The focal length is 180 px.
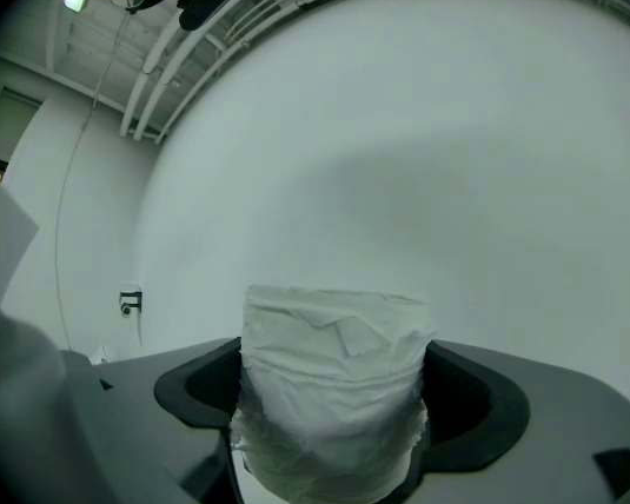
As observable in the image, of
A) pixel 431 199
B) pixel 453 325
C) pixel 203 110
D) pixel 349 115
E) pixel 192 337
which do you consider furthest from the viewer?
pixel 203 110

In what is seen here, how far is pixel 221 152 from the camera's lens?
37.9 cm

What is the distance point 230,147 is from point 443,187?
0.426 metres

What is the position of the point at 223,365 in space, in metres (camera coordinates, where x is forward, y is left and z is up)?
(0.058, 0.036, -0.043)

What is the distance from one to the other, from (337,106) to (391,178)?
0.158 meters

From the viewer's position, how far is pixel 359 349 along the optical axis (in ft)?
0.199

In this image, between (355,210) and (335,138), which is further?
(335,138)

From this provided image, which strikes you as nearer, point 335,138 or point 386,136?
point 386,136

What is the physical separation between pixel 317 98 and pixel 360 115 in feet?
0.366

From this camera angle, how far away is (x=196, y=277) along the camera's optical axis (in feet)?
1.066

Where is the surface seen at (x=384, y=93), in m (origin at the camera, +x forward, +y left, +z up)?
(0.179, -0.087, 0.214)

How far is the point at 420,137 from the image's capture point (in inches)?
5.80

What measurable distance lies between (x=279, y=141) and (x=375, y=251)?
237 mm

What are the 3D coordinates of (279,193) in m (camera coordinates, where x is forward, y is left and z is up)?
(0.234, 0.049, 0.079)

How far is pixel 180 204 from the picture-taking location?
0.469 m

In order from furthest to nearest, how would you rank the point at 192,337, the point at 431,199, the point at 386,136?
the point at 192,337, the point at 386,136, the point at 431,199

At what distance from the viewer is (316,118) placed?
9.09 inches

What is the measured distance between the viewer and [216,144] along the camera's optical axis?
0.419m

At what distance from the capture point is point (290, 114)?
0.878 feet

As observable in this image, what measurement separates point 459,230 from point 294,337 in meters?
0.149

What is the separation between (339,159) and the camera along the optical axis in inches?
7.65

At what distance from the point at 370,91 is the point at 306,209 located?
7.74 inches

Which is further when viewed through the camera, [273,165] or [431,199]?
[273,165]
